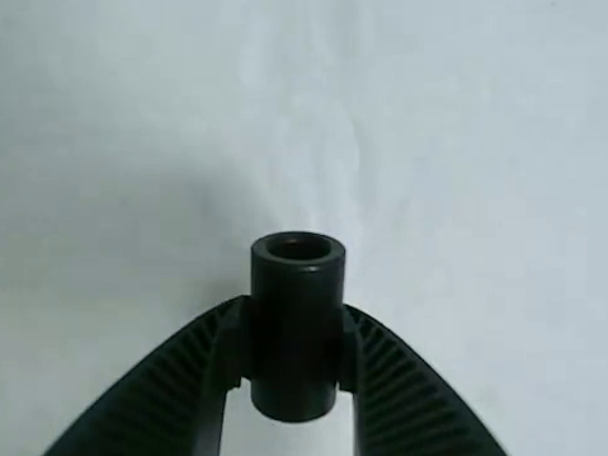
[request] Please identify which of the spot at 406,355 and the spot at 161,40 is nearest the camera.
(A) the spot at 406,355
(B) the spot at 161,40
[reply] (A) the spot at 406,355
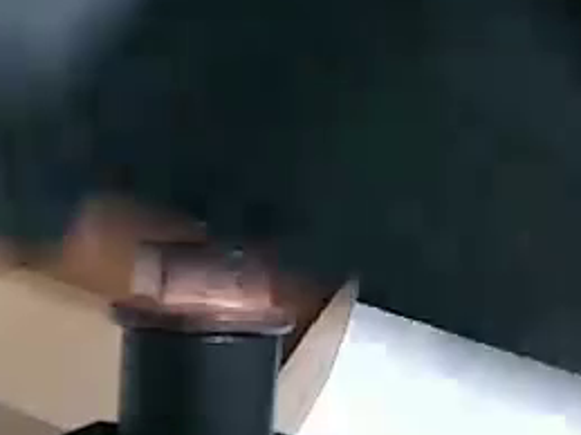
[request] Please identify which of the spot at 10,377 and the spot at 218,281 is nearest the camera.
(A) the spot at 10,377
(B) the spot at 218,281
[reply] (B) the spot at 218,281
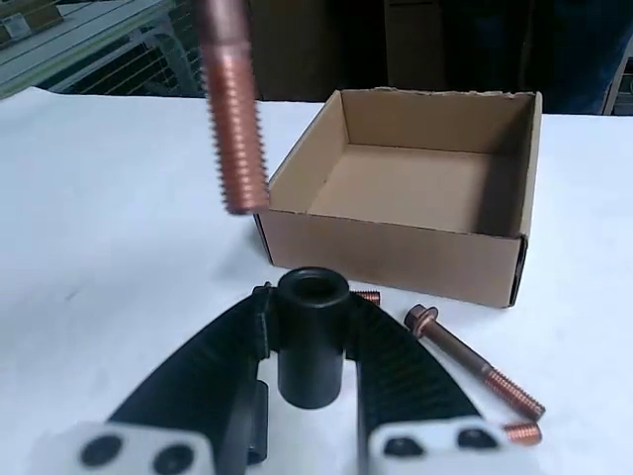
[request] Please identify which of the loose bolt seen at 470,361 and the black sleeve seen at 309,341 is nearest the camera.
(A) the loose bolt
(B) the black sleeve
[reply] (B) the black sleeve
